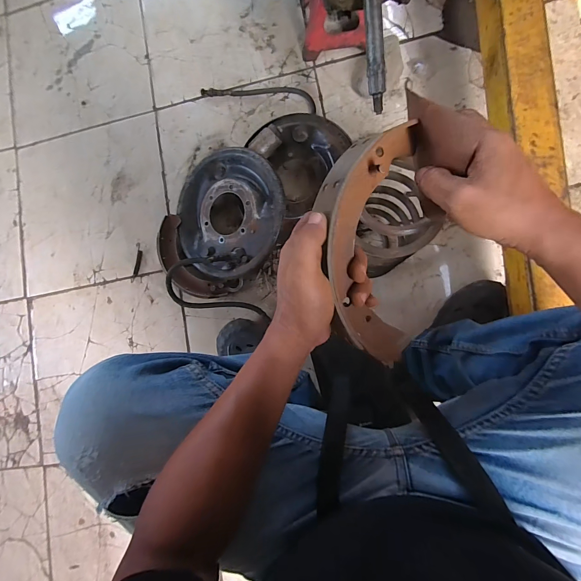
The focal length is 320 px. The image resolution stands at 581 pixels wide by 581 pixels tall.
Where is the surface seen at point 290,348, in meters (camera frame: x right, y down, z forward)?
(0.000, 0.048, 0.273)

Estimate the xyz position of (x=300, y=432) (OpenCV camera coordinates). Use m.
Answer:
(0.011, 0.162, 0.375)

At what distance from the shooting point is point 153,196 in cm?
76.0

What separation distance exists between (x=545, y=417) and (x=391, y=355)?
0.491 ft

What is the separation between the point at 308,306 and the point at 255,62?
0.745 metres

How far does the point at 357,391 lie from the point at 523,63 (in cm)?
59.4

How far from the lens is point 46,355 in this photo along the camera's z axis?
0.784 m

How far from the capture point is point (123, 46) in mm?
782

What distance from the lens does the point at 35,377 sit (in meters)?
0.785

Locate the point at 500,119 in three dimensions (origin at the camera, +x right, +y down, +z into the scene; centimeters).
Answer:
(36.1, -29.4, 54.0)

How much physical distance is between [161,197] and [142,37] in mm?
427

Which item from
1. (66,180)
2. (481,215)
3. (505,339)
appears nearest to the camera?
(481,215)

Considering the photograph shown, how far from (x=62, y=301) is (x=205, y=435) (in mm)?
694

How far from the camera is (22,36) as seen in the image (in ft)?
2.642

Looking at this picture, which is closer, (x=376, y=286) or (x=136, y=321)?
(x=376, y=286)

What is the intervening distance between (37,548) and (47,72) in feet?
3.813

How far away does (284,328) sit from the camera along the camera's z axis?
271 mm

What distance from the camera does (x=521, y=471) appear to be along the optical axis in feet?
1.040

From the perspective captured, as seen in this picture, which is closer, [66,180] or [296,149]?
[296,149]

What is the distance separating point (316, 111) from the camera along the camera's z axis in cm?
71.3

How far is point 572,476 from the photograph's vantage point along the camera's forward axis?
299 millimetres

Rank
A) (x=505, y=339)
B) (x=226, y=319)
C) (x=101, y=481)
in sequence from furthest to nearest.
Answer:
(x=226, y=319) → (x=505, y=339) → (x=101, y=481)
